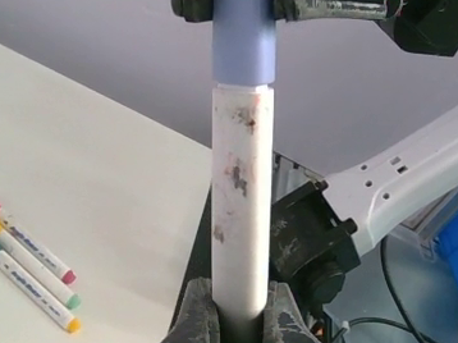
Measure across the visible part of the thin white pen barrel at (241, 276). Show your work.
Actual size ~ 1.1 cm
Opposite edges: (213, 276), (268, 277)
Size in the image = sqrt((268 - 213)**2 + (277 - 276)**2) = 55 px
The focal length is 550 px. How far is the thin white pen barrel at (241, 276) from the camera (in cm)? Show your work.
Distance from the camera = focal length * actual size / size in the image = 550 * 1.1 / 55 = 11.0 cm
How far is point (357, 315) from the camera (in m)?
0.642
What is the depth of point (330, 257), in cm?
46.2
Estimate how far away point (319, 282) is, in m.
0.463
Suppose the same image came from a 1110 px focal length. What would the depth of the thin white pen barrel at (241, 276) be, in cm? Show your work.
Distance from the camera = focal length * actual size / size in the image = 1110 * 1.1 / 55 = 22.2 cm
